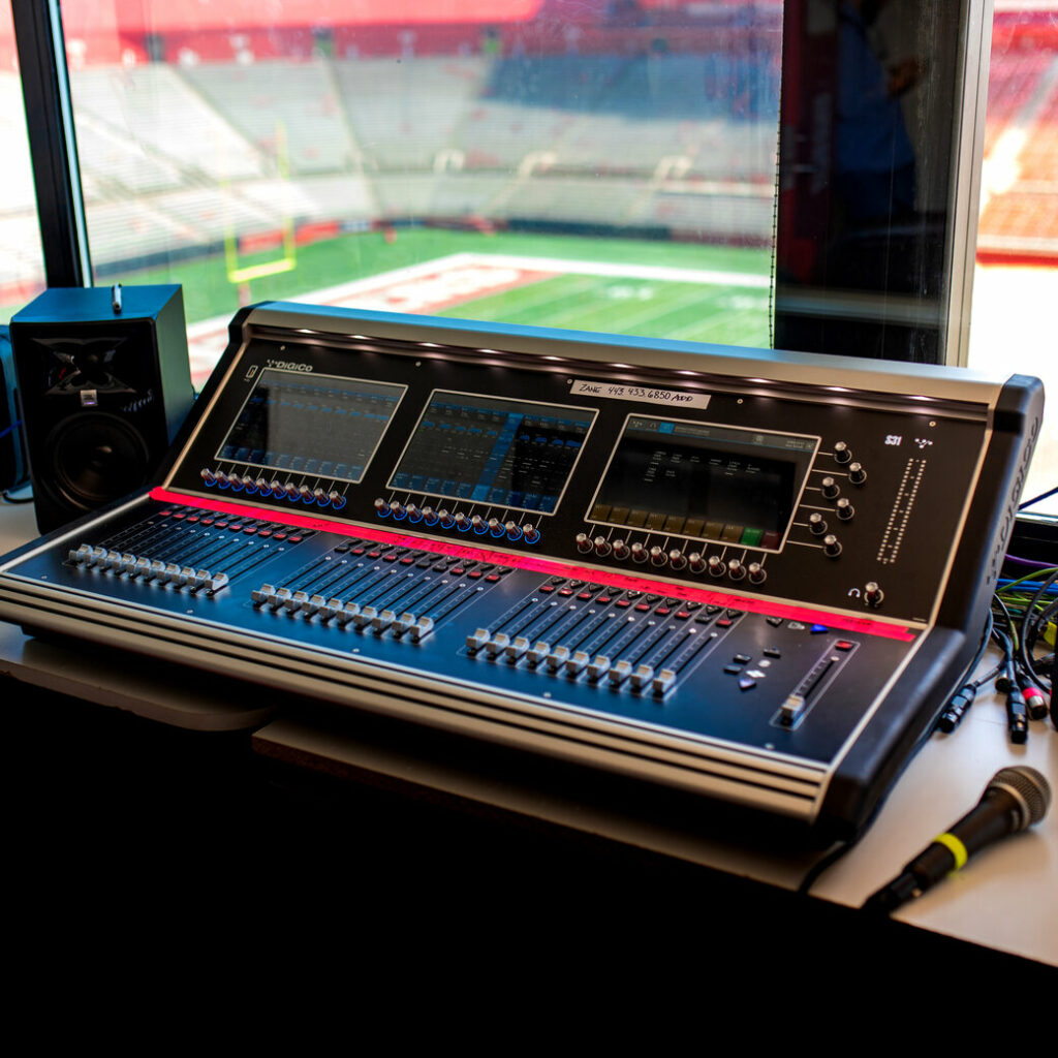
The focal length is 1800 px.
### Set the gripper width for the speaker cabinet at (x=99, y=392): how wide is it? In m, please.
0.22

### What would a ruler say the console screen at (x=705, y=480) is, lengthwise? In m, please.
0.21

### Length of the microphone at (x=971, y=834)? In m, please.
0.20

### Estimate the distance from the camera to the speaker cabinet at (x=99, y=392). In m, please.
2.24

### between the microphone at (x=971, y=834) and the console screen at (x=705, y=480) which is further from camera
console screen

